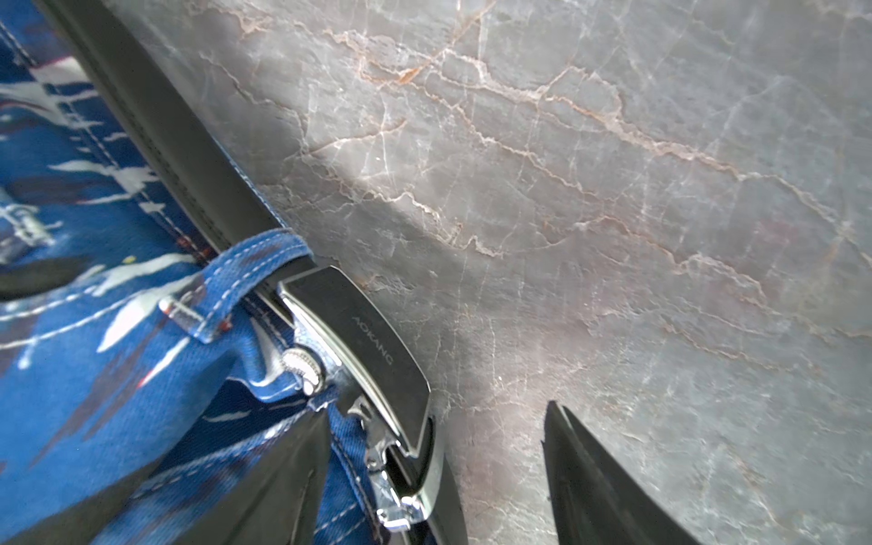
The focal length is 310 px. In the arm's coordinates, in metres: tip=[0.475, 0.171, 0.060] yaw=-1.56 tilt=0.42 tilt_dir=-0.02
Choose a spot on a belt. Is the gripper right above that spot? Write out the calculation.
Belt: pixel (310, 294)
Spot straight below the gripper: (430, 380)
Error right in the picture ≈ -0.037 m
Error up in the picture ≈ 0.042 m
Picture right, in the arm's axes = (cos(yaw), sin(yaw)) = (cos(-1.56), sin(-1.56)) = (0.011, -1.000)
Picture up, in the arm's axes = (-sin(yaw), cos(yaw)) = (1.000, 0.011)
Move = error right × picture right + error up × picture up = -0.037 × (0.011, -1.000) + 0.042 × (1.000, 0.011) = (0.042, 0.037) m
Target = tip + move = (0.475, 0.171) + (0.042, 0.037) = (0.517, 0.208) m
Length of the move = √(0.042² + 0.037²) = 0.056 m
Lined up (within 0.02 m)? 0.056 ≥ 0.02, so no
